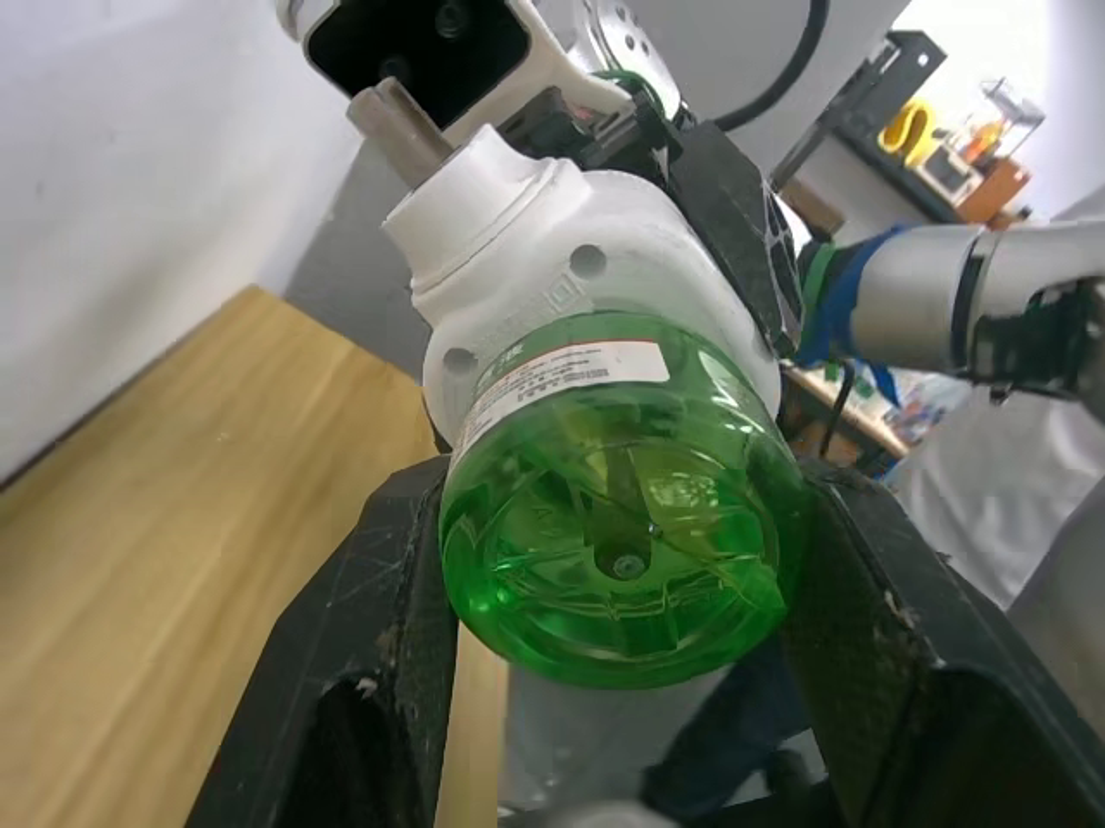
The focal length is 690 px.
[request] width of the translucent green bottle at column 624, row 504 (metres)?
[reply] 0.040 metres
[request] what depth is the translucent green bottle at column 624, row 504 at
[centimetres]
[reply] 7.2 centimetres
